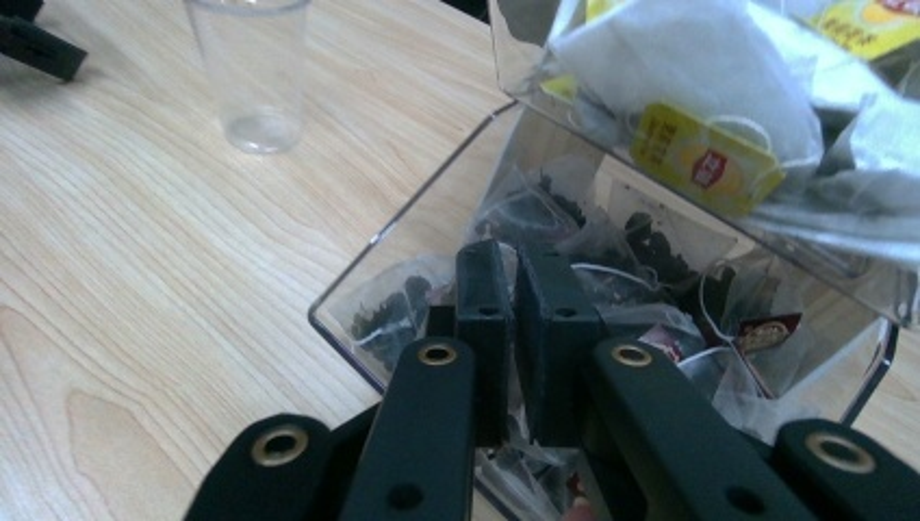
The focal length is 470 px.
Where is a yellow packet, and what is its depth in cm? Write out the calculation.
Pixel: (701, 159)
Edges: (639, 130), (767, 194)
Size in the image = √((767 - 639)² + (194 - 130)²) = 143 px
True size ≈ 3.2 cm
Depth = focal length × true size / size in the image = 470 × 3.2 / 143 = 10.5 cm
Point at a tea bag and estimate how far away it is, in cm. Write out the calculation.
Pixel: (684, 55)
Edges: (578, 29), (805, 98)
Size in the image = √((805 - 578)² + (98 - 29)²) = 237 px
True size ≈ 4.7 cm
Depth = focal length × true size / size in the image = 470 × 4.7 / 237 = 9.3 cm
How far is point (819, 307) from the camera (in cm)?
14.8
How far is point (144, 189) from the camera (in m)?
0.265
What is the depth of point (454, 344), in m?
0.076
